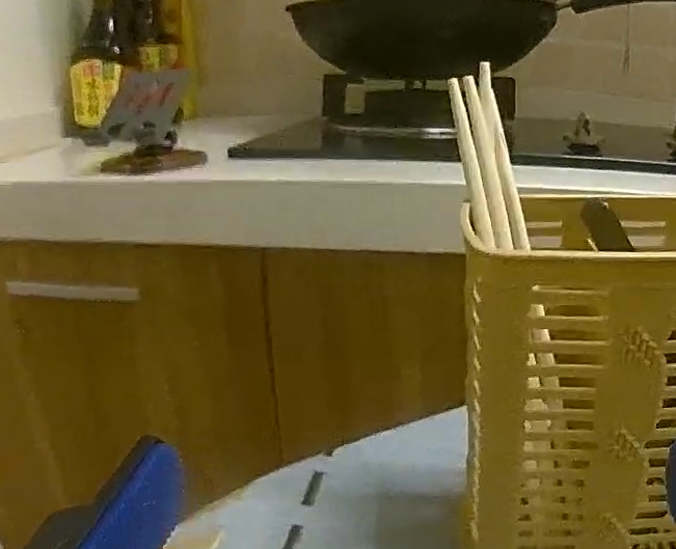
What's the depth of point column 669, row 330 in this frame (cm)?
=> 17.3 centimeters
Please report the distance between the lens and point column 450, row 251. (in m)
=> 0.440 meters
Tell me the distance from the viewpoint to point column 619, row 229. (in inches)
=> 8.5 inches
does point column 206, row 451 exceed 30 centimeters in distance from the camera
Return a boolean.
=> True
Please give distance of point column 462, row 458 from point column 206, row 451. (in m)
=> 0.302 meters
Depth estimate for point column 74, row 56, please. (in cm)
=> 74.7 centimeters
